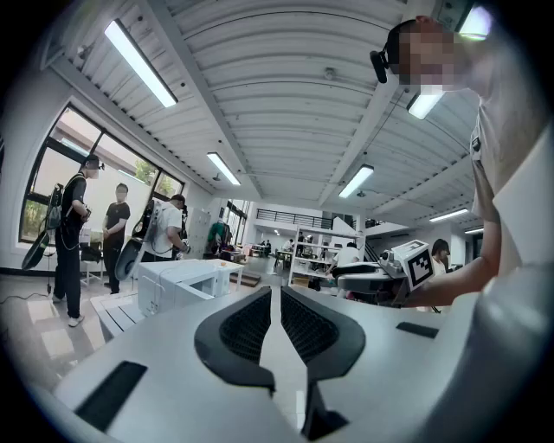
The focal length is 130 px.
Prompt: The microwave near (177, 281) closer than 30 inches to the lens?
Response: Yep

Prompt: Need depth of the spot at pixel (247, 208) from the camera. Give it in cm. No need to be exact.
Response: Its depth is about 522 centimetres.

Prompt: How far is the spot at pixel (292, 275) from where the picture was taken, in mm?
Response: About 3515 millimetres.

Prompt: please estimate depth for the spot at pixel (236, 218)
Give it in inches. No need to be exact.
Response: The depth is 200 inches.

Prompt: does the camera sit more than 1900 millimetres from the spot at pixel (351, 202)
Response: Yep

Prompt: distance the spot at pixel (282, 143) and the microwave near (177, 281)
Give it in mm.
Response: Estimated: 2317 millimetres.

